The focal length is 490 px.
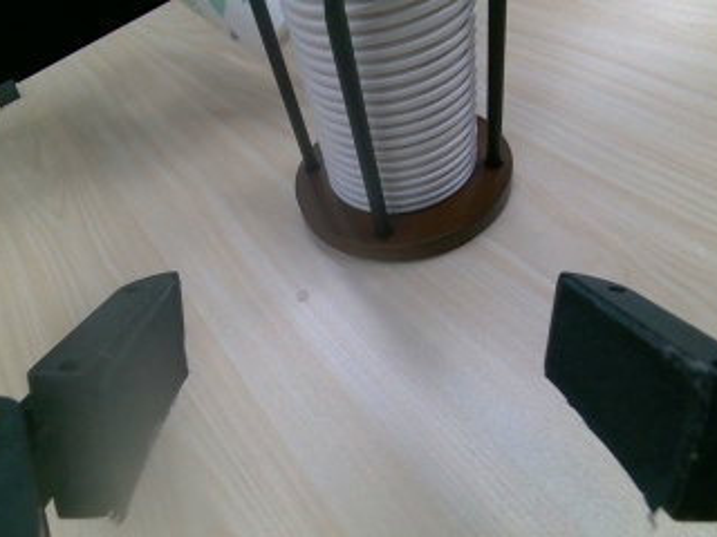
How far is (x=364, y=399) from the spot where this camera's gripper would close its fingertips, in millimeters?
85

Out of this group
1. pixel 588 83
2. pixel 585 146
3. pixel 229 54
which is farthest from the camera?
pixel 229 54

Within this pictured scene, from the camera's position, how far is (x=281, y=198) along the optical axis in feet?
0.863

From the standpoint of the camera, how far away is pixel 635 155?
0.774 feet

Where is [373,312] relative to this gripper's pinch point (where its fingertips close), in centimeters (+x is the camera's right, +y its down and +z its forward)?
(0.6, 1.2, 9.5)

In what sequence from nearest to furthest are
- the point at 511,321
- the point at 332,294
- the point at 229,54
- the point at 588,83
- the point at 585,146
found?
the point at 511,321 < the point at 332,294 < the point at 585,146 < the point at 588,83 < the point at 229,54

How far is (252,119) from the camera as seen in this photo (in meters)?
0.315

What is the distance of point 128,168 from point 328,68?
19.5cm

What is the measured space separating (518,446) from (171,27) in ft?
1.481

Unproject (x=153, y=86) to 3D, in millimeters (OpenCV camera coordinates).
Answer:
(-164, -146, 375)

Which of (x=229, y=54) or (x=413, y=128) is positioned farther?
(x=229, y=54)

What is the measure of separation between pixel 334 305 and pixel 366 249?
2.8cm

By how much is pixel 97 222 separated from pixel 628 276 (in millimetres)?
277

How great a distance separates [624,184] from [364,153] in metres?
0.126

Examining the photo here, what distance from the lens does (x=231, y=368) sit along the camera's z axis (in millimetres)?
203

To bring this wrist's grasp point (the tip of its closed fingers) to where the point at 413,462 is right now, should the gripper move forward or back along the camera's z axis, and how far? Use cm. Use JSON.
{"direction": "forward", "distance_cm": 5.6}

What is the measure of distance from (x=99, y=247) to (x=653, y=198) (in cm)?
27.9

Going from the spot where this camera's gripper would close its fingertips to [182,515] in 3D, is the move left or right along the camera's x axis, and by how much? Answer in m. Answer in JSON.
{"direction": "left", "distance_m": 0.064}

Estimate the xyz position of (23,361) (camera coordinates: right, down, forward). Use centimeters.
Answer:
(-16.5, 4.6, 22.6)

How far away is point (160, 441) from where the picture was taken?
18.9 centimetres

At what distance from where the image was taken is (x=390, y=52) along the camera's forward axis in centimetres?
16.6

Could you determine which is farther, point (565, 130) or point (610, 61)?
point (610, 61)

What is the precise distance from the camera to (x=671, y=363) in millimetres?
70

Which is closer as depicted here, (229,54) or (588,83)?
(588,83)

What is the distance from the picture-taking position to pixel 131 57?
416mm

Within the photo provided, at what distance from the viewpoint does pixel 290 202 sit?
0.260 m

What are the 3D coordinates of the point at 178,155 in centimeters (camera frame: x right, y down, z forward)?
(-11.7, -7.3, 30.7)
